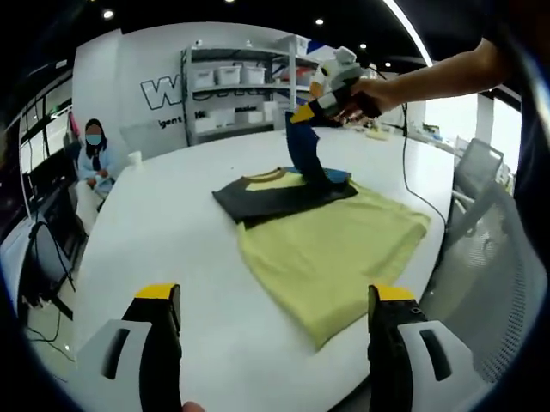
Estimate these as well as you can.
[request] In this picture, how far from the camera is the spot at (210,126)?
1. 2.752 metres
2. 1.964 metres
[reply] 2
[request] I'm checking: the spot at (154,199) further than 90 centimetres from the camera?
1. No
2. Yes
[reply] 1
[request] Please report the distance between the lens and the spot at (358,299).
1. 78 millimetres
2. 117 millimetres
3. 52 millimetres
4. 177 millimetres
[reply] 4
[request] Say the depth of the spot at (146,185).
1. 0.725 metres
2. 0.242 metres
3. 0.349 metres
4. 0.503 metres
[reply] 4
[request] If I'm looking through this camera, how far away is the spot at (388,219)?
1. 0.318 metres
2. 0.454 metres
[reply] 1
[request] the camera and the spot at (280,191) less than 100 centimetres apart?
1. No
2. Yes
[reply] 2
